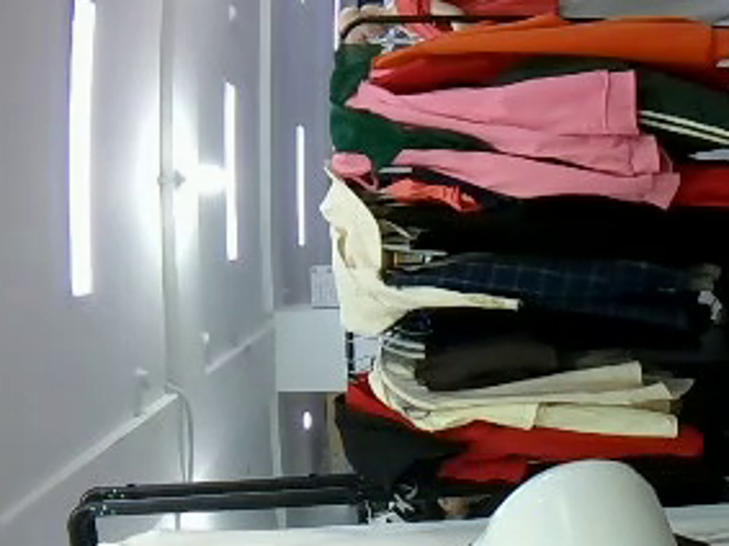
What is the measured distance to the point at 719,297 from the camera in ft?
6.300

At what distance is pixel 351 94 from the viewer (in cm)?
202.3

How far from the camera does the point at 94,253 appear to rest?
10.809 feet

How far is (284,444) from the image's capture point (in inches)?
227.00

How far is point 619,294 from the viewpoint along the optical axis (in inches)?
72.94

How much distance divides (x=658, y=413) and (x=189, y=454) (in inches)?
104.40

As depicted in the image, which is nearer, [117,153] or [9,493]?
[9,493]

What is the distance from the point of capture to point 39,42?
2908 mm

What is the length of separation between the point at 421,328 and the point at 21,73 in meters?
1.614

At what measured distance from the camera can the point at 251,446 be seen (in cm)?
514.1

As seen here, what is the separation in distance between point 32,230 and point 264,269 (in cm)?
272.0

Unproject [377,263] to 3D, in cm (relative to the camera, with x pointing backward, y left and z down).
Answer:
(-192.0, -2.5, -1.9)

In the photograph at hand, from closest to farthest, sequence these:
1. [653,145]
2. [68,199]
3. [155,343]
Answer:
1. [653,145]
2. [68,199]
3. [155,343]

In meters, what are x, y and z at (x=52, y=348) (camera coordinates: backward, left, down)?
(-2.931, 1.018, 0.220)

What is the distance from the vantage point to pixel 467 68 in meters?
1.851

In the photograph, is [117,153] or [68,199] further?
[117,153]

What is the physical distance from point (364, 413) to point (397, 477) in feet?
0.546

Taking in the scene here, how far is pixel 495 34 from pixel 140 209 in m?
2.276

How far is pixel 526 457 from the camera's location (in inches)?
79.66

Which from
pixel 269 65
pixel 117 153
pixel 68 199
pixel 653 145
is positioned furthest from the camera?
pixel 269 65

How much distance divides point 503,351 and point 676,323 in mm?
368

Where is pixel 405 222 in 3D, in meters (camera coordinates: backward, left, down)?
(-1.950, -0.084, -0.105)

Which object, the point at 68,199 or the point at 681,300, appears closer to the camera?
the point at 681,300
